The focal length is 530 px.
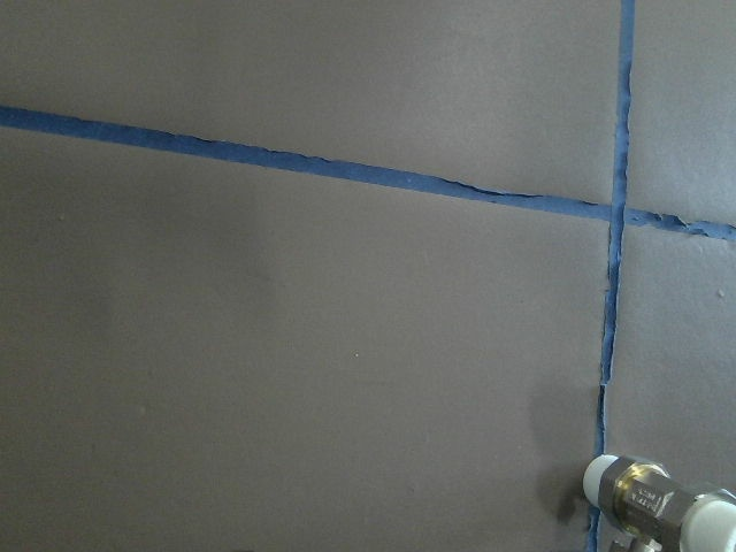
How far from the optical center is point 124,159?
270 mm

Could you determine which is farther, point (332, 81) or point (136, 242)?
point (332, 81)

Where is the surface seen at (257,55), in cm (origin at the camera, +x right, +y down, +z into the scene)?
(-6.0, -12.0, 28.7)

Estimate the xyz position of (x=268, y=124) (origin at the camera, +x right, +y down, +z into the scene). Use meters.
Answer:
(-0.054, -0.083, 0.287)

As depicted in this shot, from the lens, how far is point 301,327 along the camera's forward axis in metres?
0.286

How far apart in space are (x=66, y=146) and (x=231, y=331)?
122mm

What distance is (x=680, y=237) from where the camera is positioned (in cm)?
34.2

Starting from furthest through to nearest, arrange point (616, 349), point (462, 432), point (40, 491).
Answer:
point (616, 349)
point (462, 432)
point (40, 491)

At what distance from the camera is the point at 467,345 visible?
0.307 metres

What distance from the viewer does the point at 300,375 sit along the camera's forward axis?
285 mm

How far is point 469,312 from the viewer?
0.308 m

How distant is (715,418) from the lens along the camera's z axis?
343mm

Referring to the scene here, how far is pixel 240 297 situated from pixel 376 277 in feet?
0.242

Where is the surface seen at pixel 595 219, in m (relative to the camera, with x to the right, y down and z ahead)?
(0.139, -0.037, 0.329)

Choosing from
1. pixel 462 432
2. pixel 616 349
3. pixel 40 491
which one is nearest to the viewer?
pixel 40 491

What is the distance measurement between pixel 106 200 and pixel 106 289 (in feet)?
0.145

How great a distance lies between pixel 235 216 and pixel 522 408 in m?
0.196

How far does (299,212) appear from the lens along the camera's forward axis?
28.8 centimetres

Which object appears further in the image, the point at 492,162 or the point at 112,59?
the point at 492,162

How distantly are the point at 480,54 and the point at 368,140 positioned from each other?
8.8cm

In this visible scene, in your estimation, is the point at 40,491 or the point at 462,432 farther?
the point at 462,432

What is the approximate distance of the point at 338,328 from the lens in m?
0.291

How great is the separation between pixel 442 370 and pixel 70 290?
19.7 centimetres
